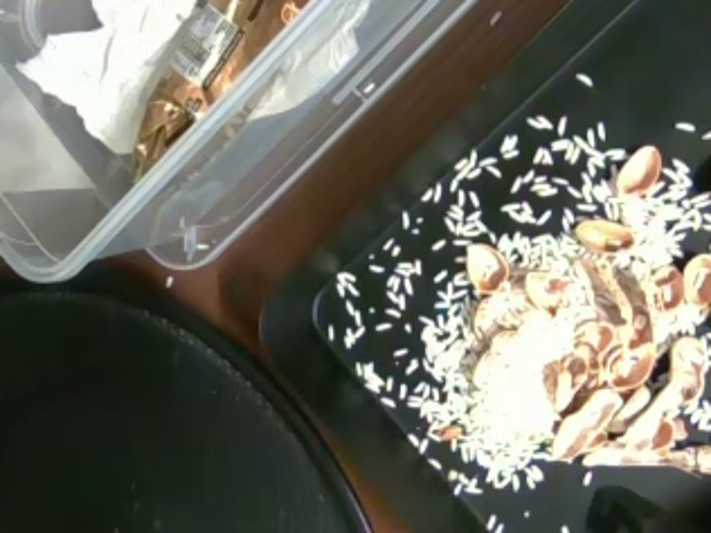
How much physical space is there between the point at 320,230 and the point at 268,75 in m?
0.112

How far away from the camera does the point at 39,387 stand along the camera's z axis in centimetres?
36.2

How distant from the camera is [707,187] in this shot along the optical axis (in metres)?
0.281

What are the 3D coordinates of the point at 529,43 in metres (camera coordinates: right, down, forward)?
(0.065, -0.086, 0.293)

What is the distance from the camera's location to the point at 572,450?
298mm

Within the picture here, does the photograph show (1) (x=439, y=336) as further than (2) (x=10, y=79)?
No

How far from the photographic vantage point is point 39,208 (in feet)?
0.883

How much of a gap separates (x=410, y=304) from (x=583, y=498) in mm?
98

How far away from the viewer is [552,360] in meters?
0.294

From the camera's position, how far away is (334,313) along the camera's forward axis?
1.051 ft

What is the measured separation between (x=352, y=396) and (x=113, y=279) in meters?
0.127

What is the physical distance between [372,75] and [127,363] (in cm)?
17.8

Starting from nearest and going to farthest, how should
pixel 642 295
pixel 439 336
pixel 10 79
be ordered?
pixel 642 295 < pixel 439 336 < pixel 10 79

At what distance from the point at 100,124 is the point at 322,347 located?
14.4 cm

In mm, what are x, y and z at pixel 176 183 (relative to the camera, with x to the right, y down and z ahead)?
(-61, -29, 244)

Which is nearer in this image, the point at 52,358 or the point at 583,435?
the point at 583,435

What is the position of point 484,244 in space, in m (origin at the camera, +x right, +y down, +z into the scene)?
(0.050, -0.009, 0.302)

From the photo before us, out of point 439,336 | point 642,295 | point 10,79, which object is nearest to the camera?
point 642,295

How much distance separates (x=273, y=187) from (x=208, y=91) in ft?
0.171

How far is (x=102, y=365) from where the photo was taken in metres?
0.350

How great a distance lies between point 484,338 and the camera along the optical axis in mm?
303

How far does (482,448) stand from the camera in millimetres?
309

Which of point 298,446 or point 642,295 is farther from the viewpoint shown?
point 298,446
